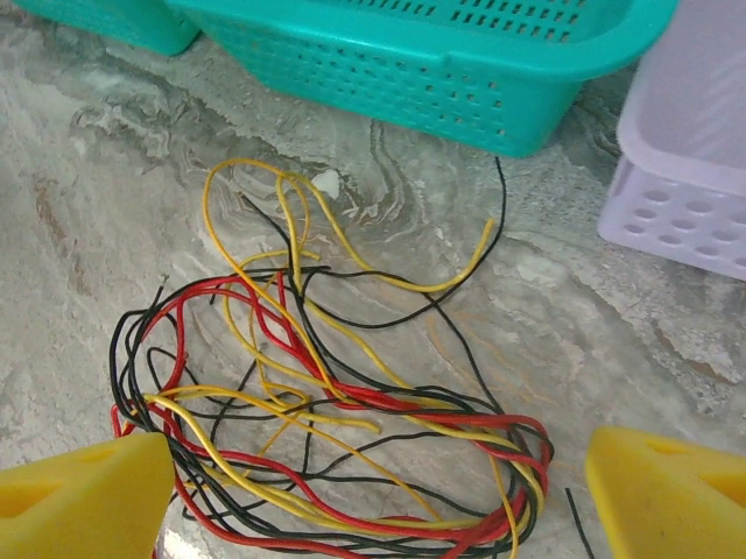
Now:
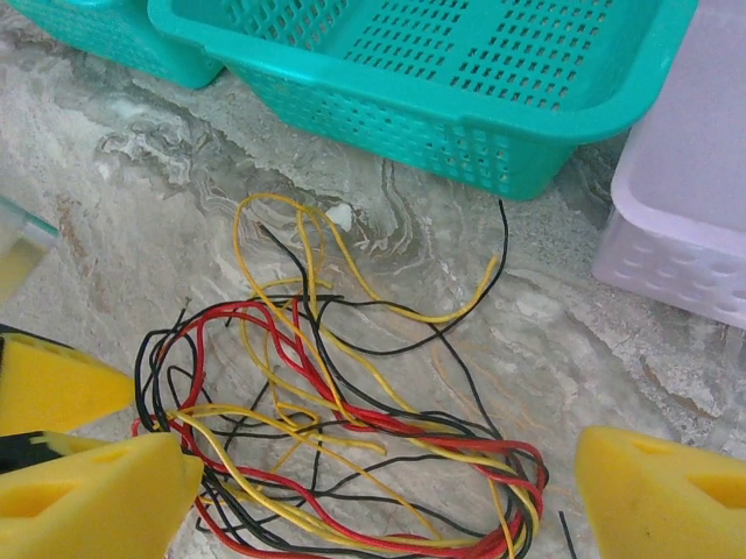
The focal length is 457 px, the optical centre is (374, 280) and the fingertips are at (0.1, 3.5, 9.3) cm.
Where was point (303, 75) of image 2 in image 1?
[277, 22]
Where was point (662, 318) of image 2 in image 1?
[676, 278]
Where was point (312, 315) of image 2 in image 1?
[297, 288]
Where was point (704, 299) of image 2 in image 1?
[723, 256]
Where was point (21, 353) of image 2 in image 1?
out of view
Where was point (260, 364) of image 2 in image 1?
[245, 343]
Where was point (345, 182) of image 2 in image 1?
[331, 146]
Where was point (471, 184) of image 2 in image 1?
[466, 142]
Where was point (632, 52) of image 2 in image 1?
out of view
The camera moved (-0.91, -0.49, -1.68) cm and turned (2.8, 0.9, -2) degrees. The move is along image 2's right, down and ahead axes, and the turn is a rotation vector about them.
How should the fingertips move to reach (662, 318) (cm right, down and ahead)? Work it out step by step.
Match in image 1: (676, 278)
Lens distortion: small
With the camera's turn undone = (676, 278) rotated by (-2.8, -0.9, 2) degrees = (666, 311)
Disparity in y = 311 - 318 = -7 px, too small to triangulate
Estimated depth ≈ 23.2 cm
Right of the camera ≈ 14.8 cm
Down from the camera ≈ 2.0 cm
From the fingertips = (right, down, depth) - fingertips = (14.8, 2.0, 23.2) - (0.1, 3.5, 9.3) = (14.7, -1.5, 13.9) cm
Between the fingers? no
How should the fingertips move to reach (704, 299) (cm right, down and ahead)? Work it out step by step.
Match in image 1: (723, 256)
Lens distortion: small
With the camera's turn undone = (723, 256) rotated by (-2.8, -0.9, 2) degrees = (712, 290)
Disparity in y = 290 - 299 = -9 px, too small to triangulate
Estimated depth ≈ 20.9 cm
Right of the camera ≈ 15.3 cm
Down from the camera ≈ 0.9 cm
From the fingertips = (right, down, depth) - fingertips = (15.3, 0.9, 20.9) - (0.1, 3.5, 9.3) = (15.2, -2.6, 11.6) cm
Between the fingers? no
